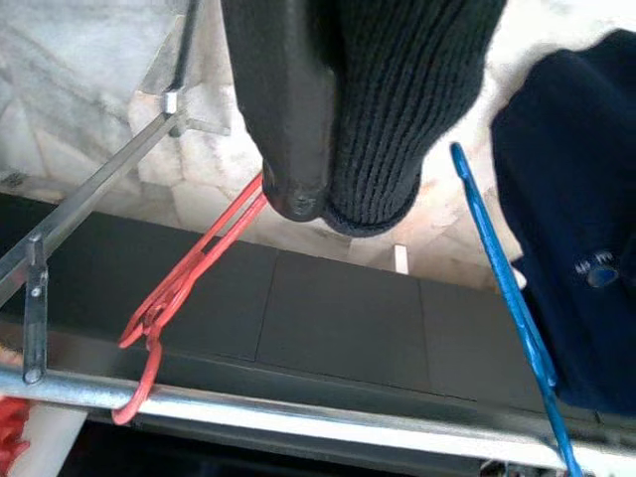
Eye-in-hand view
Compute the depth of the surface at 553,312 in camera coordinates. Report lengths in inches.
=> 21.9 inches.
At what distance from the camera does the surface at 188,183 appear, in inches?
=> 43.3 inches.
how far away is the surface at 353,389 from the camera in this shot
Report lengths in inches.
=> 28.9 inches.
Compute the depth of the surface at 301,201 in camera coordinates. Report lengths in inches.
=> 3.3 inches.
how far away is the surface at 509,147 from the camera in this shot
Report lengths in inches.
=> 30.8 inches.
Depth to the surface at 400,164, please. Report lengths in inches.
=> 2.8 inches.
